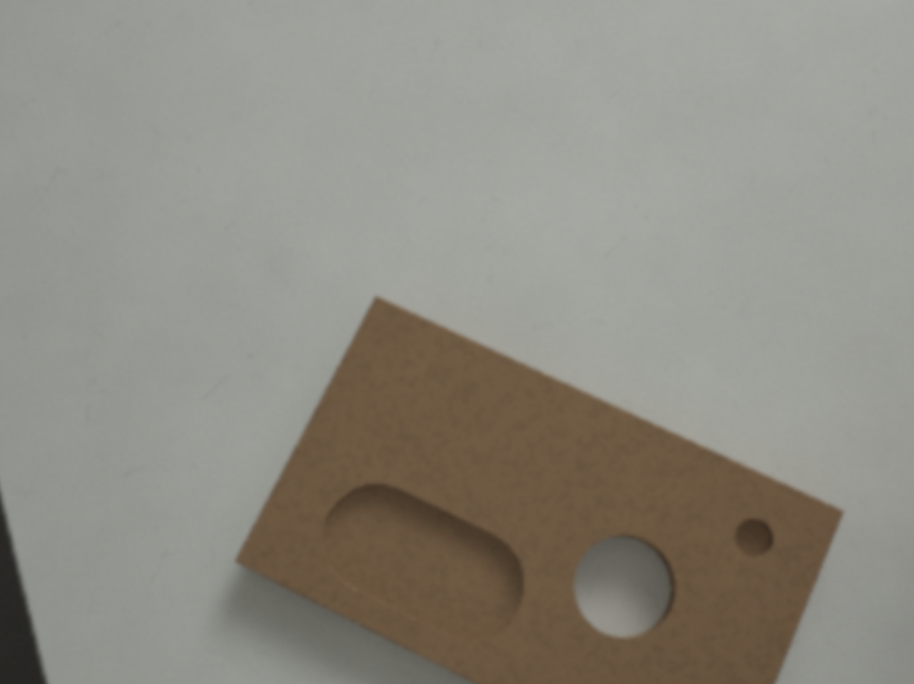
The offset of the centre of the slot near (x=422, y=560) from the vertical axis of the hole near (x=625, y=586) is 3 inches.
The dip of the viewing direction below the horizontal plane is 73°.
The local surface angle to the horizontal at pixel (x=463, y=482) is 0°.
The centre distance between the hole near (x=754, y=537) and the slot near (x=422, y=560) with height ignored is 4 inches.
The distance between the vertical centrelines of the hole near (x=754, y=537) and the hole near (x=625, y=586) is 2 inches.
